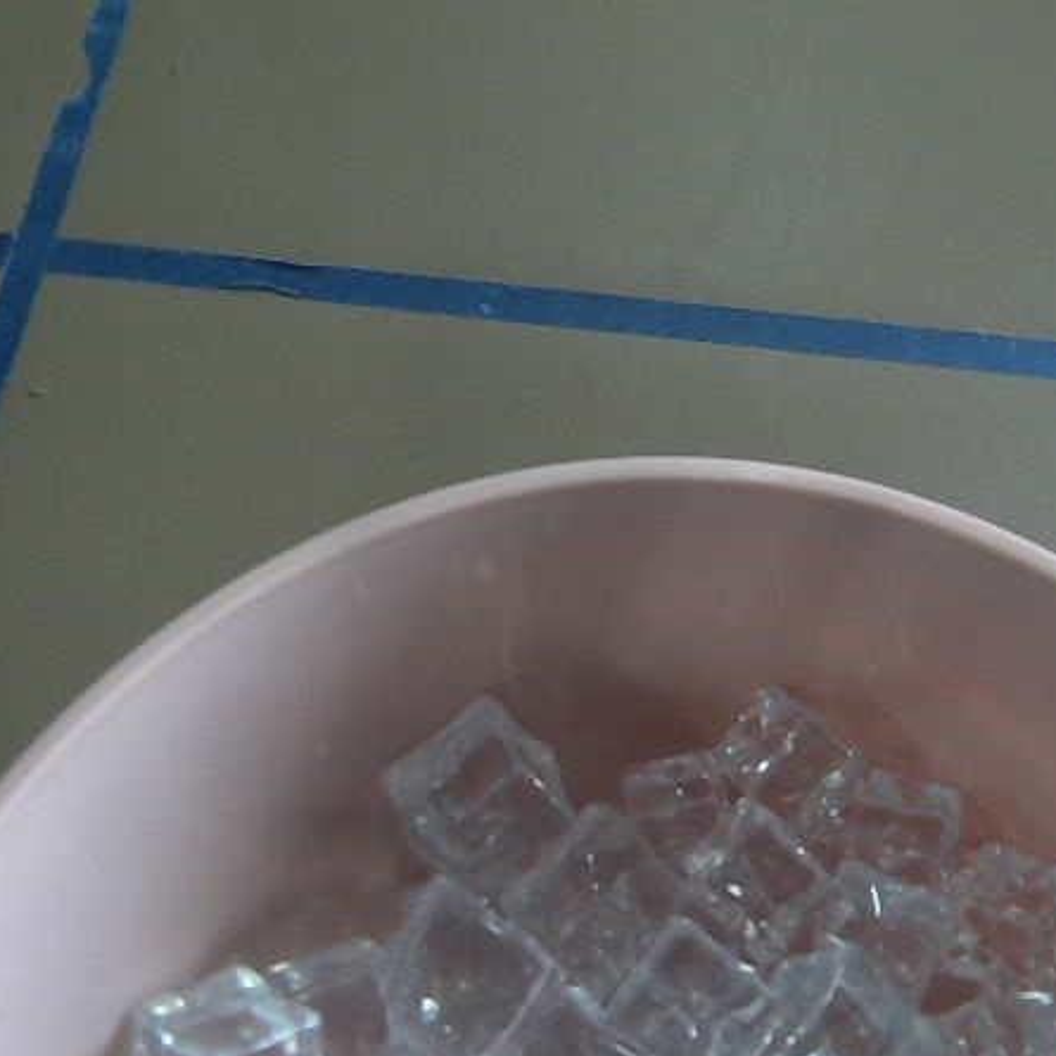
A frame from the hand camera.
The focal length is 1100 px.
In reality, the ice seen at (480, 796) is 2.8 cm wide.
